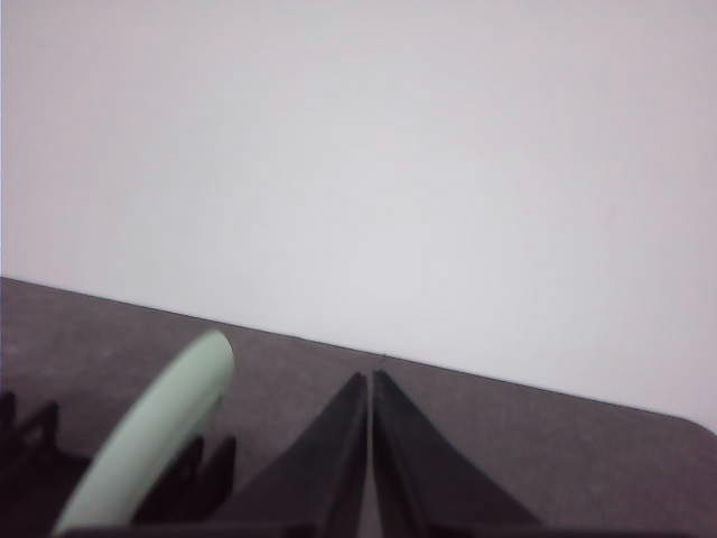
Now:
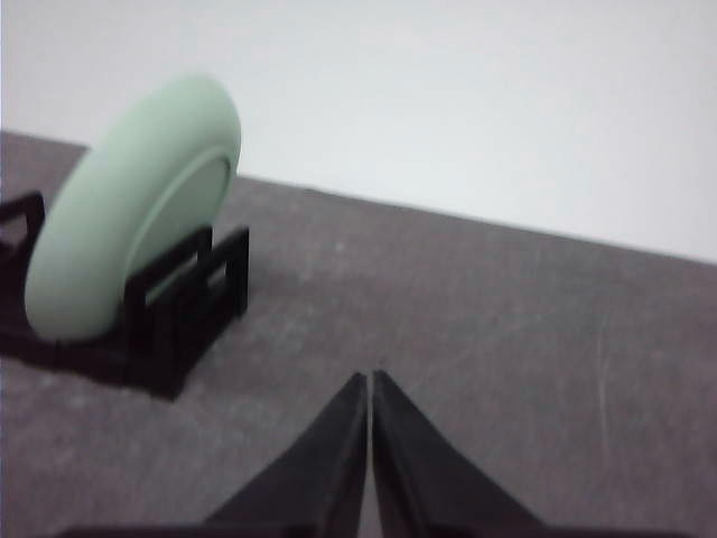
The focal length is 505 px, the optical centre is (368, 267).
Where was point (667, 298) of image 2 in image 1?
[620, 466]
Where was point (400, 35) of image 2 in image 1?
[378, 218]
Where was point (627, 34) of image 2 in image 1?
[574, 224]
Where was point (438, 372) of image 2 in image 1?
out of view
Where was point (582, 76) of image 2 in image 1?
[536, 256]
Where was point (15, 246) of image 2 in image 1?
[30, 444]
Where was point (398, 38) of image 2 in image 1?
[376, 221]
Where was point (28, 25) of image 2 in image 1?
[49, 196]
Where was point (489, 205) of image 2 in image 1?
[461, 359]
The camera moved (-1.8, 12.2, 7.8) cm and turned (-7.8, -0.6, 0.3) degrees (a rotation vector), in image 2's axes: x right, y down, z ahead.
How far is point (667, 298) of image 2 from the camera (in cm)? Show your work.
In image 1: (620, 466)
Lens distortion: small
With the camera's turn undone = (620, 466) rotated by (7.8, 0.6, -0.3) degrees = (617, 390)
Parallax in y = 390 - 298 = 92 px
Pixels from centre = 390 - 267 = 123 px
Depth = (focal length * move down - pixels from centre * move ahead) / parallax = (505 * 12.2 - 123 * 7.8) / 92 = (6161 - 959.4) / 92 = 5201.6 / 92 = 56.5 cm
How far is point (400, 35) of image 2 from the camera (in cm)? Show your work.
In image 1: (378, 218)
Lens distortion: small
With the camera's turn undone = (378, 218) rotated by (7.8, 0.6, -0.3) degrees = (383, 147)
Parallax in y = 147 - 35 = 112 px
Pixels from centre = 147 - 267 = -120 px
Depth = (focal length * move down - pixels from centre * move ahead) / parallax = (505 * 12.2 - (-120) * 7.8) / 112 = (6161 - (-936)) / 112 = 7097 / 112 = 63.4 cm
